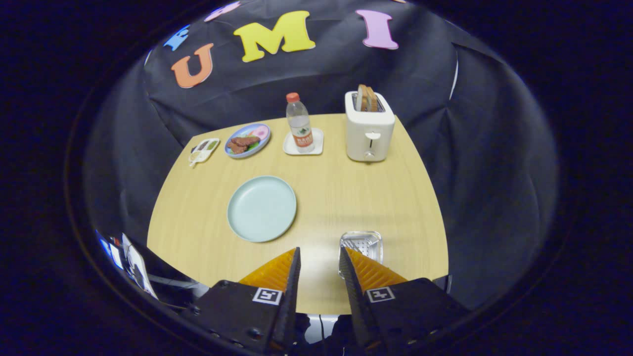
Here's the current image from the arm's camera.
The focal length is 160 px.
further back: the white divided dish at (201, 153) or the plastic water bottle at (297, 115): The white divided dish.
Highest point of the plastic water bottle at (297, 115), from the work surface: 22.9 centimetres.
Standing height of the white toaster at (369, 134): 17.5 centimetres.
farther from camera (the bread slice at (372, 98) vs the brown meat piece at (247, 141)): The brown meat piece.
